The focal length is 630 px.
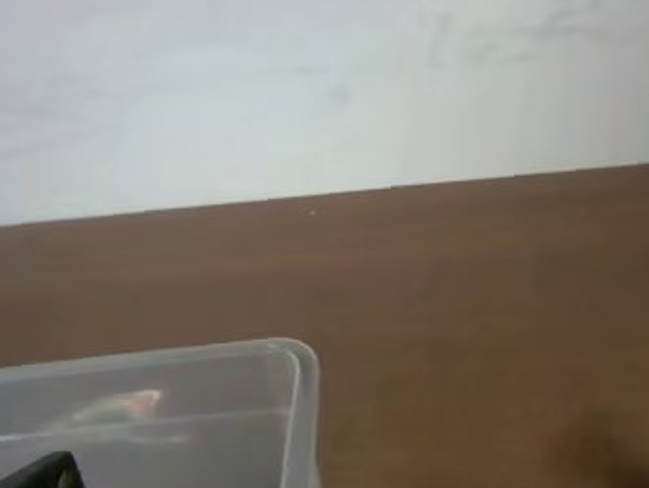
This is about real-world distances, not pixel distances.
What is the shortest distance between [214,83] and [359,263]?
24.3 centimetres

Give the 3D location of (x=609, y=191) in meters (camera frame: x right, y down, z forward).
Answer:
(0.256, -0.047, 0.539)

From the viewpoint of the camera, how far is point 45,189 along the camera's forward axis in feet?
2.264

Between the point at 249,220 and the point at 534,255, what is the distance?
0.275 m

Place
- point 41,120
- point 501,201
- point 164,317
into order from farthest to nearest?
point 41,120 > point 501,201 > point 164,317

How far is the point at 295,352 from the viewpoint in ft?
0.826

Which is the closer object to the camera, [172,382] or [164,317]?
[172,382]

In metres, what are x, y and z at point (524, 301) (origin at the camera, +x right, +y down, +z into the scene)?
(0.137, 0.040, 0.416)

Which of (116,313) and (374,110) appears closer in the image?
(116,313)

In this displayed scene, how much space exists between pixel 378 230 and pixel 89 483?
469mm

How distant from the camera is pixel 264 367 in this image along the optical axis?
0.257m

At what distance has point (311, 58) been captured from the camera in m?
0.594

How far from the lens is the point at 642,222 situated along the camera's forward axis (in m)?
0.481

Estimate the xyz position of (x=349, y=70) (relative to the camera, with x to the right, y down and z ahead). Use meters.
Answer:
(0.025, -0.164, 0.594)

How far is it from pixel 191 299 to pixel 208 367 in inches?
9.58

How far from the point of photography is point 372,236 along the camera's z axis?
540mm

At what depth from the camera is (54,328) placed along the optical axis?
0.496 metres

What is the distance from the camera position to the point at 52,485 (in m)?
0.082

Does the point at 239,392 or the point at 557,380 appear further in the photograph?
the point at 557,380

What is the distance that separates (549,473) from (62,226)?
562mm

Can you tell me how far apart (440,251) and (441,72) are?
0.619 ft

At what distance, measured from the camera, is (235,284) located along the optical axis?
19.99 inches

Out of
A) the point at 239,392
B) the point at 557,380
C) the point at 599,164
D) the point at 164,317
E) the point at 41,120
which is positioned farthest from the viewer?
the point at 41,120
